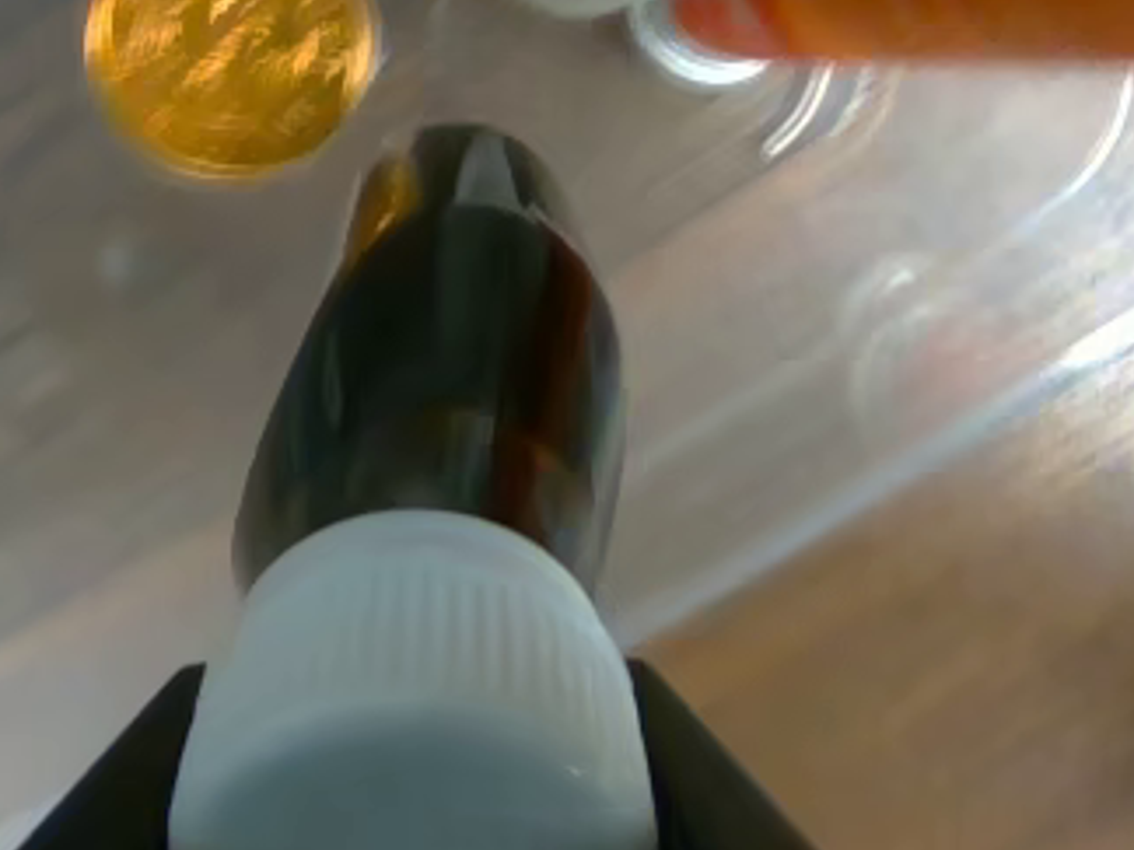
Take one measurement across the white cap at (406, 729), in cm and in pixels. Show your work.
Actual size ≈ 2.9 cm
Edges: (194, 729), (638, 729)
Size in the image = 638 - 194 = 444 px
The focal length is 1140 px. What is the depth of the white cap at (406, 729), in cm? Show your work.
Depth = focal length · actual size / size in the image = 1140 · 2.9 / 444 = 7.4 cm
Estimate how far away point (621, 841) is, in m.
0.070
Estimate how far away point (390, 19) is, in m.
0.214
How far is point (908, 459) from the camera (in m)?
0.240
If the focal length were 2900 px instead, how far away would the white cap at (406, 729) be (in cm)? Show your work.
Depth = focal length · actual size / size in the image = 2900 · 2.9 / 444 = 18.9 cm
